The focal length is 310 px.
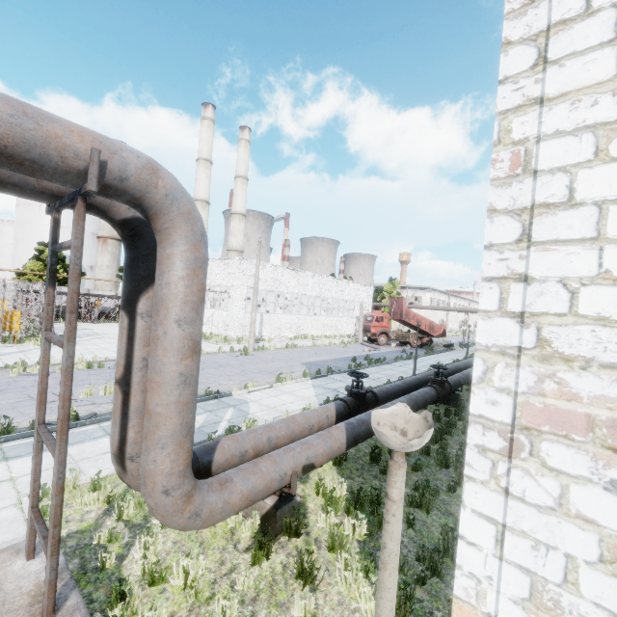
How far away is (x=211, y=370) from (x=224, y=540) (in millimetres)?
12176

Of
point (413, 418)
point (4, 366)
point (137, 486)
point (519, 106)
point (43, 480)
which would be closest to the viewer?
point (413, 418)

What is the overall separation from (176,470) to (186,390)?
3.10 ft

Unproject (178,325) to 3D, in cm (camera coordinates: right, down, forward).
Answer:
(-150, 19, 356)

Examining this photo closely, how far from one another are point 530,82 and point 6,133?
398 cm

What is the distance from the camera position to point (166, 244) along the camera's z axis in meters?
3.53

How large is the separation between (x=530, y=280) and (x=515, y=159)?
0.91 meters

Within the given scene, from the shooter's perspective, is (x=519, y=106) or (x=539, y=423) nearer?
(x=539, y=423)

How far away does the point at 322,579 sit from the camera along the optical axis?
13.8 feet

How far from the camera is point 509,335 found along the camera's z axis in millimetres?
2271

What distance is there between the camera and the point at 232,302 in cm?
2934

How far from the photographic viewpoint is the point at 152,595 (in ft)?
13.0

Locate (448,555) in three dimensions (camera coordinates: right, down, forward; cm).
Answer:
(227, 400, 500)

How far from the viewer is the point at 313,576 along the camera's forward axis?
14.6 ft

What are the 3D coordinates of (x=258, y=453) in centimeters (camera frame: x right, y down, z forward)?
(-97, 285, 605)

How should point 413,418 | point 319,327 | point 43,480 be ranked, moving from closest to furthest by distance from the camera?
point 413,418 < point 43,480 < point 319,327

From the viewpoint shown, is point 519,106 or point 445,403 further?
point 445,403

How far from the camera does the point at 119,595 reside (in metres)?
3.78

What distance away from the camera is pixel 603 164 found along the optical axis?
1991mm

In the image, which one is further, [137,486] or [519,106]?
[137,486]

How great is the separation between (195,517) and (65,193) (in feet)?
13.7

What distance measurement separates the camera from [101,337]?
24.5 m

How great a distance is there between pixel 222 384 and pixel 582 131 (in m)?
14.1
